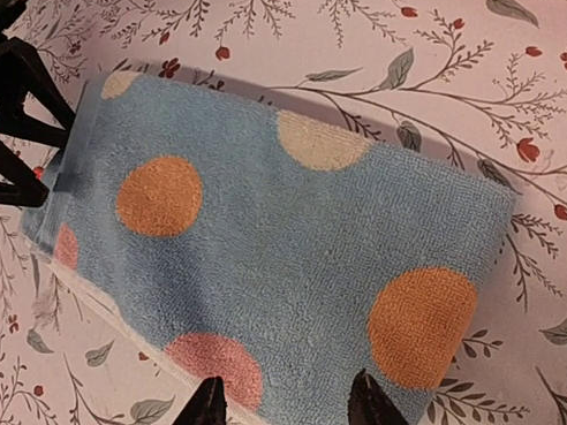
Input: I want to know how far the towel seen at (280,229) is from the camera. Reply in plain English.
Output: Approximately 16 centimeters.
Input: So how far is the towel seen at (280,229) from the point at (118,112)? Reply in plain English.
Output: My estimate is 12 centimeters.
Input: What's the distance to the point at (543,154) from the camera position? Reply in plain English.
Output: About 15 centimeters from the camera.
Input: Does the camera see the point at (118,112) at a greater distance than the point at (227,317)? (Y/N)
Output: Y
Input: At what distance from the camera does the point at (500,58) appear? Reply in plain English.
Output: I'd estimate 16 centimeters.
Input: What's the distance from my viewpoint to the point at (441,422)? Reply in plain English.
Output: Roughly 13 centimeters from the viewpoint.
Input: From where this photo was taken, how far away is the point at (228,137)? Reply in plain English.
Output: It's about 18 centimeters away.
